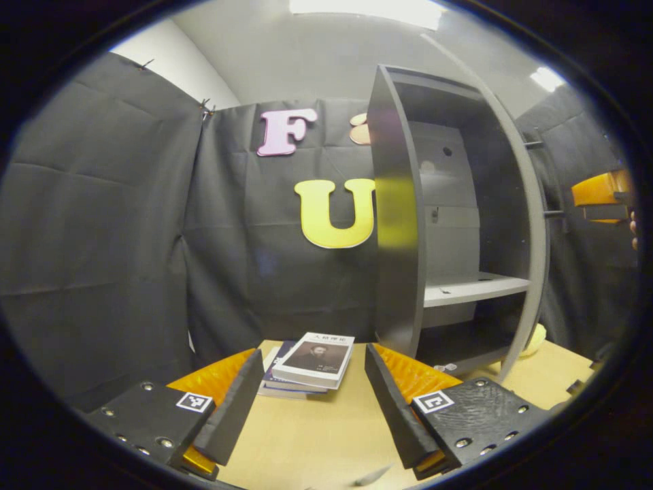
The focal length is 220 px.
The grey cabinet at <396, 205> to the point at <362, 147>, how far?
619 millimetres
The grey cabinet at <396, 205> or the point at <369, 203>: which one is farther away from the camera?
The point at <369, 203>
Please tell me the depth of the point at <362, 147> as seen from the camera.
922 millimetres
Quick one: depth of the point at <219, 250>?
803 millimetres
